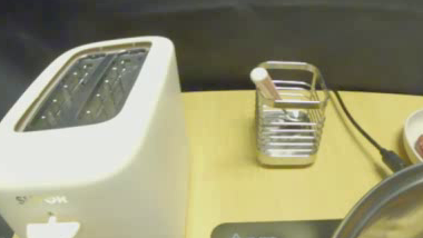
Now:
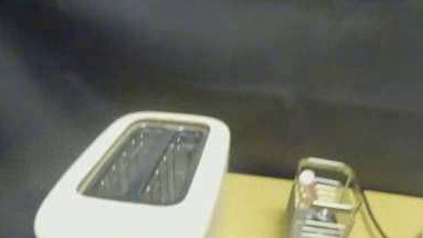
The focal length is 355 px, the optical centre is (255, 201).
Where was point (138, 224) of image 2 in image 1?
[75, 146]
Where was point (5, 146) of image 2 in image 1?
out of view
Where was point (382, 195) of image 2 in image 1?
[355, 93]
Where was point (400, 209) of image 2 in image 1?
[376, 105]
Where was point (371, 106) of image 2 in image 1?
[328, 6]
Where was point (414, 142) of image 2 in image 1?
[382, 40]
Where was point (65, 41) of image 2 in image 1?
[1, 0]
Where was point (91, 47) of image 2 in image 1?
out of view
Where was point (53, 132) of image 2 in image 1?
[10, 89]
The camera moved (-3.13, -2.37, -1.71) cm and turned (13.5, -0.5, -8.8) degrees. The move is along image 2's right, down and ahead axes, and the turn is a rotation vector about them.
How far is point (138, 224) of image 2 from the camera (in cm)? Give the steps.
In image 1: (75, 146)
Lens distortion: too large to triangulate
Depth ≈ 21.8 cm
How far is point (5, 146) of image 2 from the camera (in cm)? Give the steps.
In image 1: out of view, so can't triangulate
Depth ≈ 51.4 cm
